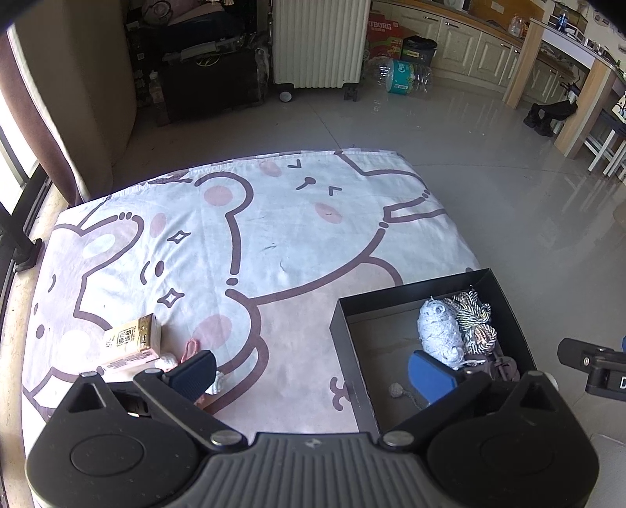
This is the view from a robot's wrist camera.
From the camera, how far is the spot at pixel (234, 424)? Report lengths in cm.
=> 26.6cm
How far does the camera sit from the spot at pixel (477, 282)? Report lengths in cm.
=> 32.6cm
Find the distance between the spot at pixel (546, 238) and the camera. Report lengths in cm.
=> 69.5cm
